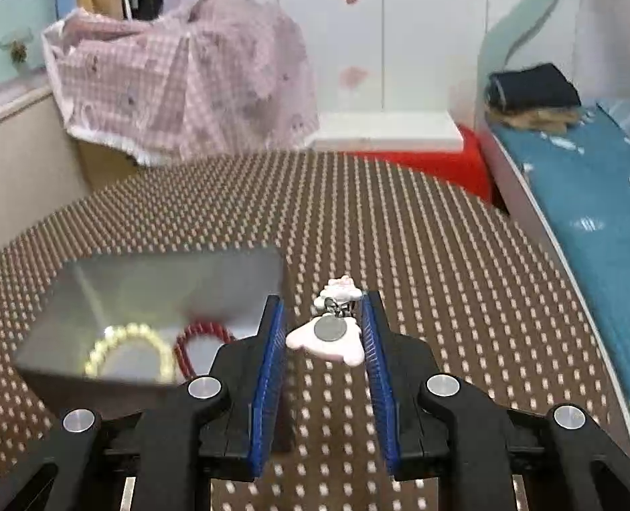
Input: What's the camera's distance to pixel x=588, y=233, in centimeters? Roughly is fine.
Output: 78 centimeters
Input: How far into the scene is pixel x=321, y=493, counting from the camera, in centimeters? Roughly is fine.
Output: 18 centimeters
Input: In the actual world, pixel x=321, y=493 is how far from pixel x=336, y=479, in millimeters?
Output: 11 millimeters
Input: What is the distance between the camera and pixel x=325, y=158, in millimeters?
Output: 486 millimeters
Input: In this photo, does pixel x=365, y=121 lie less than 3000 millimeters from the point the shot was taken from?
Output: yes
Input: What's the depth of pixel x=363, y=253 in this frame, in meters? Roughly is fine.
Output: 0.34 meters
